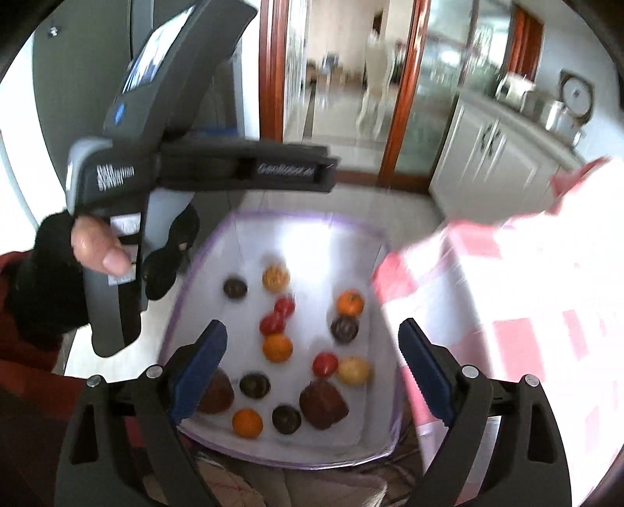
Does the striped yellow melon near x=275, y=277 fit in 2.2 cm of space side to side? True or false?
false
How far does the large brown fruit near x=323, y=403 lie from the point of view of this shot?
roughly 25.5 cm
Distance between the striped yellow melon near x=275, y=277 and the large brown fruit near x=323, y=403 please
roughly 21.3 cm
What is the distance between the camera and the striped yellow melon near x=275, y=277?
roughly 39.1 cm
